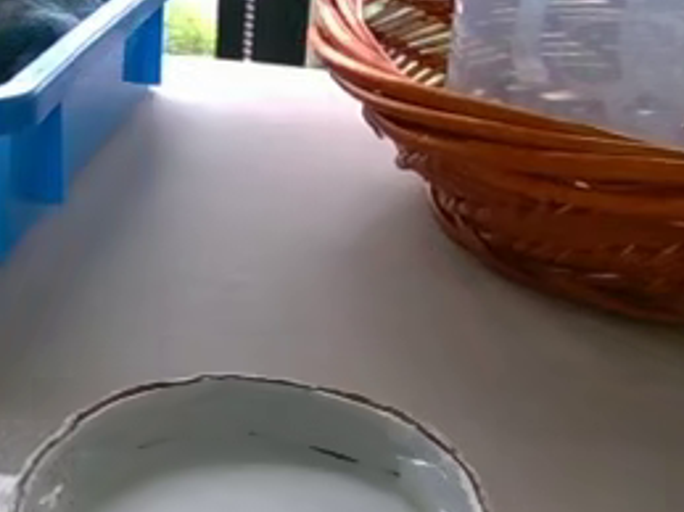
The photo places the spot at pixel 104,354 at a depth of 284 mm.
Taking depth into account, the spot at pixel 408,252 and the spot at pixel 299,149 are 101 mm apart.
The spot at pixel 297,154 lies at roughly 438 mm from the camera.
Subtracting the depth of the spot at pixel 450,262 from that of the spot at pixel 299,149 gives 86 mm.
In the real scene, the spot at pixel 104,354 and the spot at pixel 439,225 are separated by 144 mm, point to point.
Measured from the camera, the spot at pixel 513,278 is 345 mm away.
